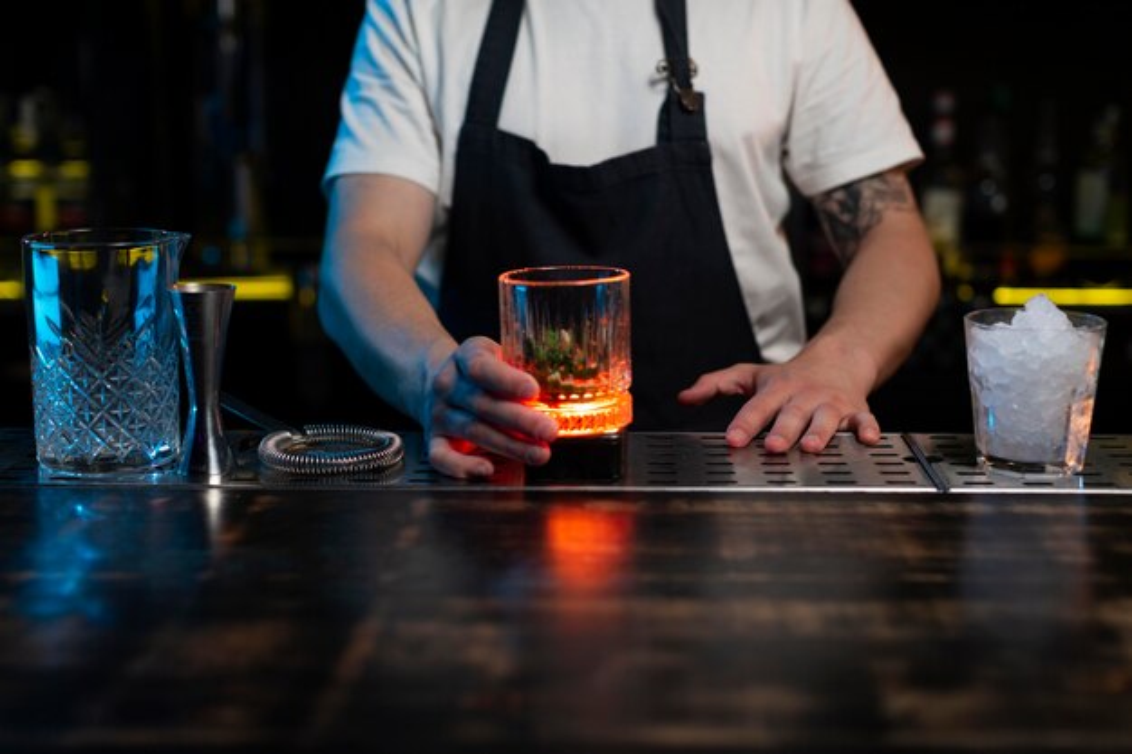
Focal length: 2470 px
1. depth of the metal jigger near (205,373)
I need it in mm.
1588 millimeters
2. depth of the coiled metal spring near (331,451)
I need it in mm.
1650 millimeters
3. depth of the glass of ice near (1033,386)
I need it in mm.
1564 millimeters
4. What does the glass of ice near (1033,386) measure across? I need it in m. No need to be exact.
0.08 meters
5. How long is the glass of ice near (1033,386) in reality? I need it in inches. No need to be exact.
4 inches
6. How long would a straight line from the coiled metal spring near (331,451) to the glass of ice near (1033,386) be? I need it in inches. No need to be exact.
18 inches
